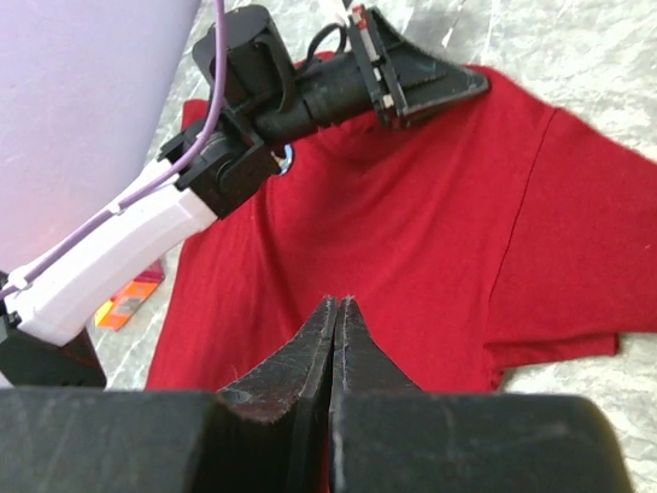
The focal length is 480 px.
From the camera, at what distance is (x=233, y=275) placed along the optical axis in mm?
602

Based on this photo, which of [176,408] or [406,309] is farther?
[406,309]

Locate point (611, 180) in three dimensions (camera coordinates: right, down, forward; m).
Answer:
(0.212, -0.050, 0.342)

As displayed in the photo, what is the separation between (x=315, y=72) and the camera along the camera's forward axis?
420mm

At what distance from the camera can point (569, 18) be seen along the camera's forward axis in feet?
1.267

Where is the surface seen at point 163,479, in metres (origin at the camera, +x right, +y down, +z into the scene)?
(-0.011, 0.015, 0.031)

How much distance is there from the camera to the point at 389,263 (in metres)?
0.452

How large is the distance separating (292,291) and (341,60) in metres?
0.247

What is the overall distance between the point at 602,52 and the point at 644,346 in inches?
9.06

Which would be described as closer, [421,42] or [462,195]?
[462,195]

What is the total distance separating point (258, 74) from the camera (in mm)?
392

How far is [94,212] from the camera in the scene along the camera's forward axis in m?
0.817

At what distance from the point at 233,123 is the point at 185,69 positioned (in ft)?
1.438

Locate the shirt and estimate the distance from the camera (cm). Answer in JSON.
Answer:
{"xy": [443, 230], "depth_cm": 42.2}

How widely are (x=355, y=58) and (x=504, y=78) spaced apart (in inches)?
5.26

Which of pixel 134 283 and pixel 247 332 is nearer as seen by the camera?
pixel 247 332

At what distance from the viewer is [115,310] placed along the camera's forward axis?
72.3cm

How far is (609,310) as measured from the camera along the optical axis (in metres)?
0.323
